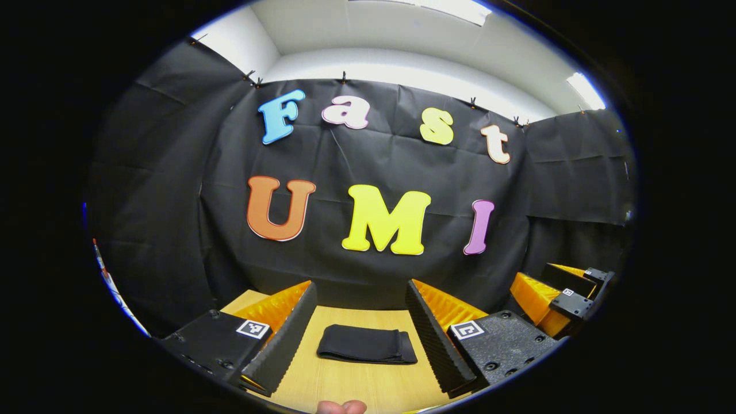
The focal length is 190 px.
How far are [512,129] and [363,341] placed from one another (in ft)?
4.895

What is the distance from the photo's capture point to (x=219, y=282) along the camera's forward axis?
0.691m

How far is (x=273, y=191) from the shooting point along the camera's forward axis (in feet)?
2.399

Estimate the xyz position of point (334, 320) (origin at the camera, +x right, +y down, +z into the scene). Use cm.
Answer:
(-13.6, 55.4, 66.2)

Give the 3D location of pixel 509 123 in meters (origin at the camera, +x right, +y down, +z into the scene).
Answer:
(0.919, -0.619, 0.784)

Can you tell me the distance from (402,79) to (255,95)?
0.843 m

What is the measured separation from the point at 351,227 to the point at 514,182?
2.989 feet

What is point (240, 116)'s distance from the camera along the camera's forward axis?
2.320 ft

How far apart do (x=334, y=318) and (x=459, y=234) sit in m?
0.710

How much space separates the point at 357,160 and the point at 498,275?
39.87 inches

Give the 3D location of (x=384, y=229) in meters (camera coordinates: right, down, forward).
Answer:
(0.078, 0.094, 0.754)

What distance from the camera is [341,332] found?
56.4 centimetres

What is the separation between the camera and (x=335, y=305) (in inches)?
29.31

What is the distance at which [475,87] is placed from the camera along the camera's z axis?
82.0 centimetres

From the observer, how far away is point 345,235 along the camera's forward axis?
746 millimetres

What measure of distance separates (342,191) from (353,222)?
0.509ft

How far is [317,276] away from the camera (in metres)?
0.731

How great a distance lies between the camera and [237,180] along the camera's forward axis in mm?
714
